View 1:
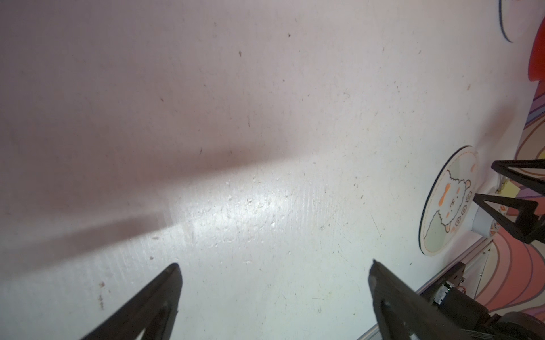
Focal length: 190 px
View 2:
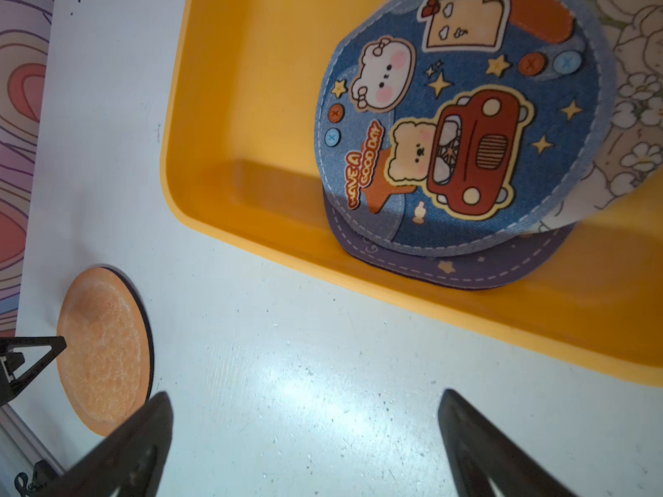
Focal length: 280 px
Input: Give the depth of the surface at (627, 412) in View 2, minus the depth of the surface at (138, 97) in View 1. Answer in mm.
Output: 87
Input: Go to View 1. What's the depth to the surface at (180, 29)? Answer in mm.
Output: 94
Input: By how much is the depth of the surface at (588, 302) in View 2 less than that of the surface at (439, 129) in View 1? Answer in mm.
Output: 58
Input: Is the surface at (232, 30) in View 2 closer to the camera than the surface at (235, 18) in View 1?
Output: No.
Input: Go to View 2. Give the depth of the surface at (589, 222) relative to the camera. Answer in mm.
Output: 185
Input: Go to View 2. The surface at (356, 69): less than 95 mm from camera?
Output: No.
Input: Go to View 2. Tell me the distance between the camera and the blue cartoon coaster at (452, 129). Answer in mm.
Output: 191
